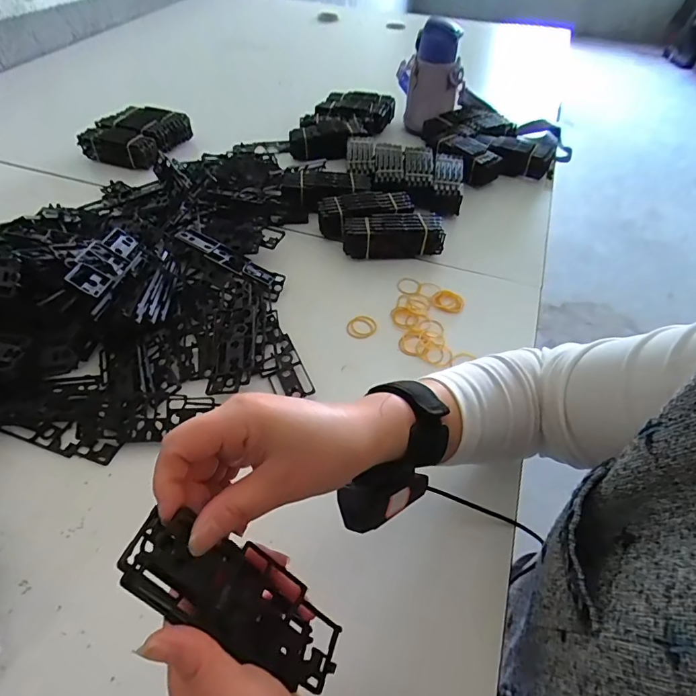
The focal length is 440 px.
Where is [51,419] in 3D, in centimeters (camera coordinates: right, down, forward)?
(-27.5, 6.6, 40.8)

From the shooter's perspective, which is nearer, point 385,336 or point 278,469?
point 278,469

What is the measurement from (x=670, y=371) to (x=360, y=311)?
0.324 metres

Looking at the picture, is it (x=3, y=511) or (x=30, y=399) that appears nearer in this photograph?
(x=3, y=511)

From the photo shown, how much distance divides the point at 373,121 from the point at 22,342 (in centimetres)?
66.8

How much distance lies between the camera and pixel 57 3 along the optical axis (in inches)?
44.08

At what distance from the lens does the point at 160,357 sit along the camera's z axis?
0.462 m

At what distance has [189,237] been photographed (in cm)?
52.5

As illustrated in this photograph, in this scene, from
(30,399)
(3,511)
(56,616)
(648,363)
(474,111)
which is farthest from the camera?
(474,111)

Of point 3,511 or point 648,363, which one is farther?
point 3,511

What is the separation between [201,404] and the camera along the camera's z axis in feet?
1.345

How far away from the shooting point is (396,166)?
2.220ft

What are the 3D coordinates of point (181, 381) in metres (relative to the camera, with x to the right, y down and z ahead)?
(-0.169, 0.034, 0.445)

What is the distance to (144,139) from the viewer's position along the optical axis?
0.718 meters

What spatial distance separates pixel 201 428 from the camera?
21.3 cm

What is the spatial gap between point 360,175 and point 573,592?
58.2cm

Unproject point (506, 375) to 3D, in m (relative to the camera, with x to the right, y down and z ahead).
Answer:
(0.121, 0.021, 0.336)

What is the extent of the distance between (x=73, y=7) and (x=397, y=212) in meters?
1.222

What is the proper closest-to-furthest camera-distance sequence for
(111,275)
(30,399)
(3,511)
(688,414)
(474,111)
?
(688,414) < (3,511) < (30,399) < (111,275) < (474,111)

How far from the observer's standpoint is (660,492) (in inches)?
9.10

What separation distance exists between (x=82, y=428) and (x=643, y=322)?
1858mm

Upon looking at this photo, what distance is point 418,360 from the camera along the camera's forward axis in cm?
47.6

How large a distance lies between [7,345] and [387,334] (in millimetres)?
379
